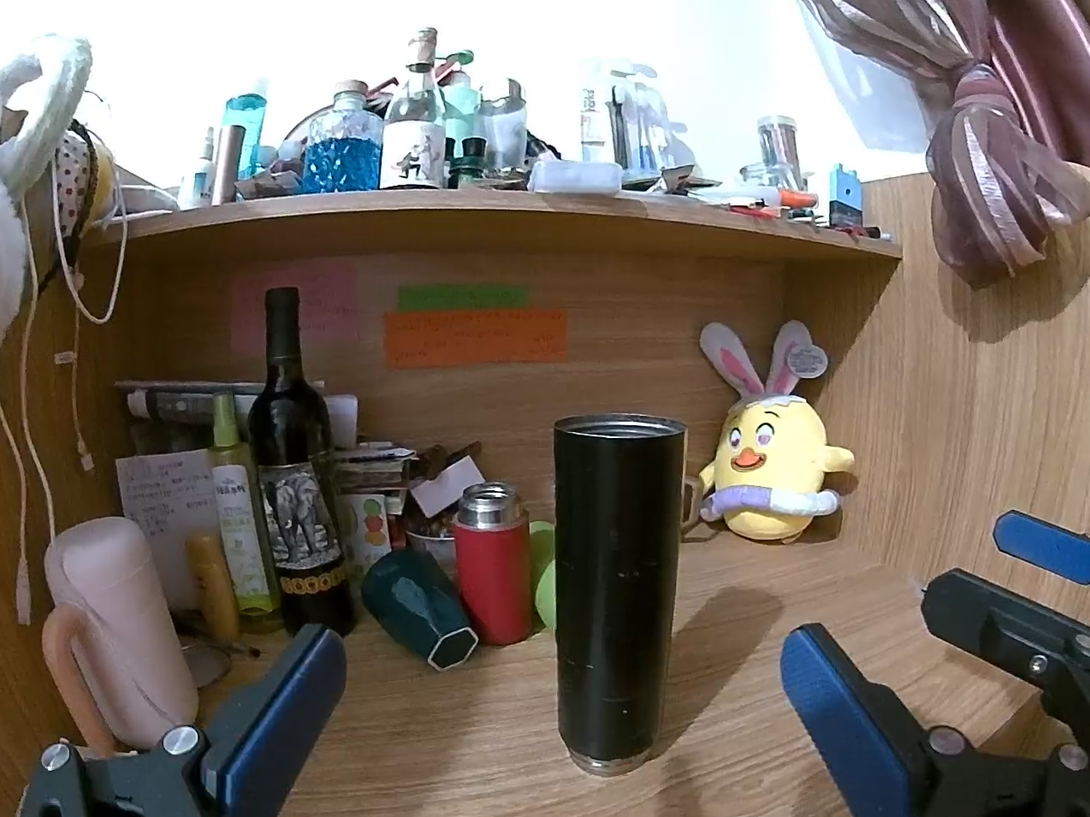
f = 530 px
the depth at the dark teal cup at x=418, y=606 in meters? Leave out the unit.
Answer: 0.383
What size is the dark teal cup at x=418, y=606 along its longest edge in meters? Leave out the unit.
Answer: 0.108
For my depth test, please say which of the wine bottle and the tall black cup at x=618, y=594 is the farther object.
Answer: wine bottle
